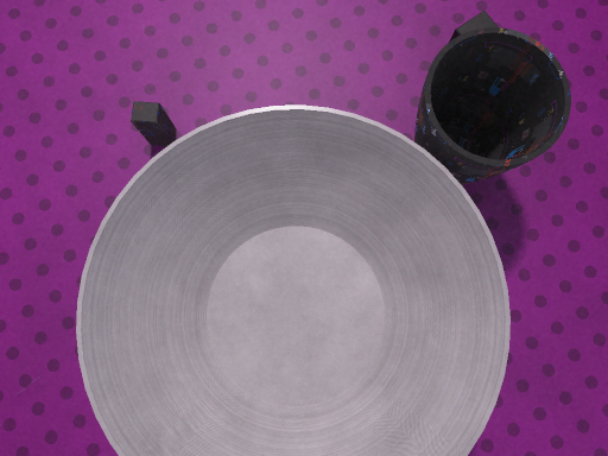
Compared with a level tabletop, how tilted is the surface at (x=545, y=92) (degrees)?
85°
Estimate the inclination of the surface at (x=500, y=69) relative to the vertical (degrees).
7°
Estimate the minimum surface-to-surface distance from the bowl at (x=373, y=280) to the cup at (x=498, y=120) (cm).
0.7 centimetres
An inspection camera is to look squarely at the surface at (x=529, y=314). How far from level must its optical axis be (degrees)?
90°
